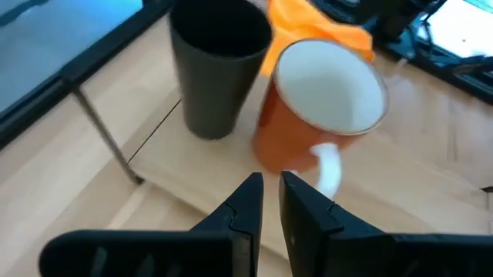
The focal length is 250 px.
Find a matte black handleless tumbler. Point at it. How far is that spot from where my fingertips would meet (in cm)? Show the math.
Where the fingertips would meet: pixel (271, 184), depth ~ 11.0 cm
Matte black handleless tumbler: pixel (221, 31), depth ~ 22.0 cm
Forward = object depth - fingertip depth = 22.0 - 11.0 = 11.0 cm
Right of the fingertips ~ -3.4 cm
Down from the fingertips ~ -11.7 cm
Distance = sqrt(forward**2 + right**2 + down**2) = sqrt(11.0**2 + (-3.4)**2 + (-11.7)**2) = 16.4 cm
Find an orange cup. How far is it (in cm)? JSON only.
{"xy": [326, 101], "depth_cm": 18.2}
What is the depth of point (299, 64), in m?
0.19
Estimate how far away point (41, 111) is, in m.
0.29
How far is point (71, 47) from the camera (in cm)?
143.8
